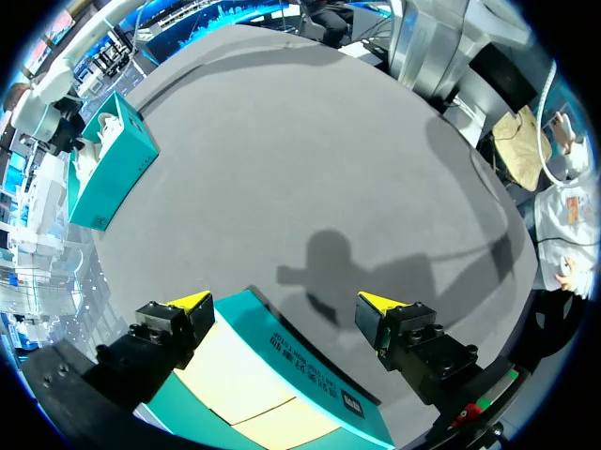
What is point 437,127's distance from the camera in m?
0.35

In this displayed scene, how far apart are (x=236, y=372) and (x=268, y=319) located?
14.9 centimetres

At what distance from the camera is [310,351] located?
0.29 metres

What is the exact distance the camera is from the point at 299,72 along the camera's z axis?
0.41m

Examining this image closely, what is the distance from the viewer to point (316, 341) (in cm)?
29.6

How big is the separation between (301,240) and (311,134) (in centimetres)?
21.3

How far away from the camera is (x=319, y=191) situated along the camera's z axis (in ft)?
1.14

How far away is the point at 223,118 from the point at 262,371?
54.3 centimetres

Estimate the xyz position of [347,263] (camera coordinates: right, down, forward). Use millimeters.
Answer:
(89, 65, 318)

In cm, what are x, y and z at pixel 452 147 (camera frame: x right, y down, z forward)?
(37.7, -18.4, 33.7)

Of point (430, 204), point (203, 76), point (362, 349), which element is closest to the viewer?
point (362, 349)

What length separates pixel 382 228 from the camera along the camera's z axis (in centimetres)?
32.3

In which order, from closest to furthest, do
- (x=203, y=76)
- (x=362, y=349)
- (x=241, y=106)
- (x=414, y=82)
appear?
(x=362, y=349)
(x=241, y=106)
(x=203, y=76)
(x=414, y=82)

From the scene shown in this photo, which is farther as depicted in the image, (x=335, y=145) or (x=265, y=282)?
(x=335, y=145)

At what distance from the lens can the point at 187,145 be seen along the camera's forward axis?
400mm

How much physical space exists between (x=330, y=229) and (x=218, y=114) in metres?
0.38

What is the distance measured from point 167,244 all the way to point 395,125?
21.91 inches

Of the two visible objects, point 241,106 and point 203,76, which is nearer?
point 241,106

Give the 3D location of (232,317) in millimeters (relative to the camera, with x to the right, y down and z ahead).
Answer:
(-71, 106, 203)

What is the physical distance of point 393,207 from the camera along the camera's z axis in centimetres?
32.8

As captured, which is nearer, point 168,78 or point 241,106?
point 241,106

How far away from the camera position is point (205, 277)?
0.34 metres

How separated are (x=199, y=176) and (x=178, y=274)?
0.676 ft
